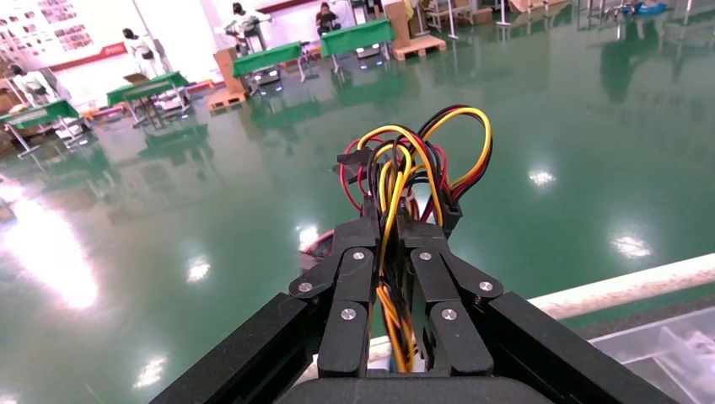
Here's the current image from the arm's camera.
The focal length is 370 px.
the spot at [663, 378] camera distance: 0.355 meters
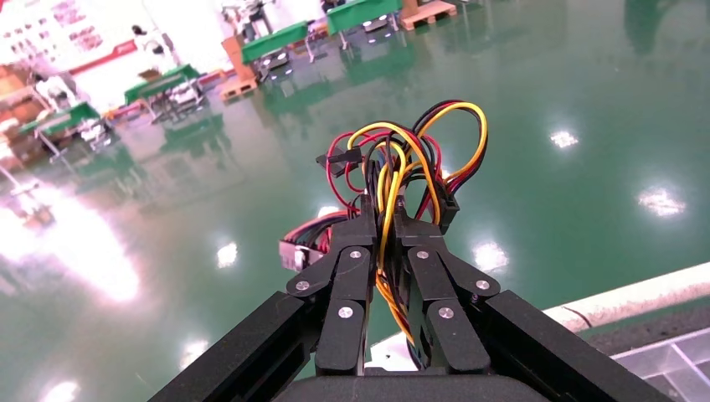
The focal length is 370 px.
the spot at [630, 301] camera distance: 0.358 meters
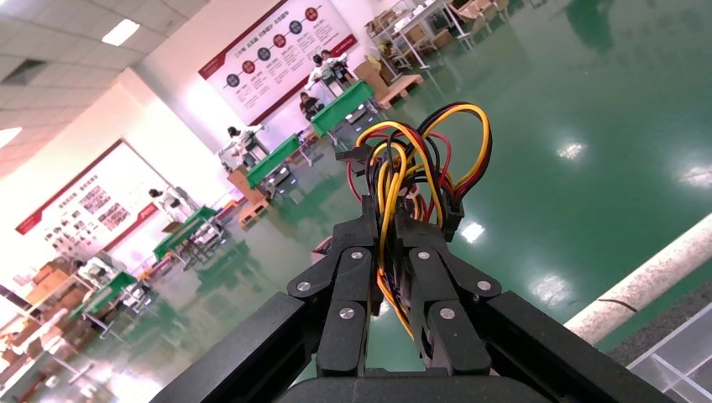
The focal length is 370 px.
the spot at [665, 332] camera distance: 0.362 meters
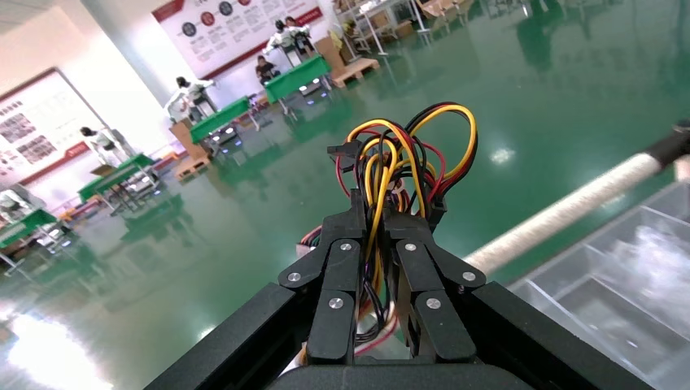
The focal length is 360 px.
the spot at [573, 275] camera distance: 0.388 meters
